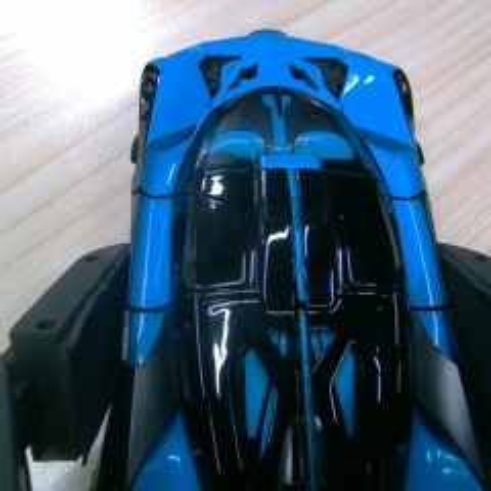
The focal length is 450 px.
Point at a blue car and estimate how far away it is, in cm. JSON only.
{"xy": [289, 391], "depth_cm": 6.8}
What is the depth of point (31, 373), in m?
0.06
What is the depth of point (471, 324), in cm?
7.7
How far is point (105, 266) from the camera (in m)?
0.08
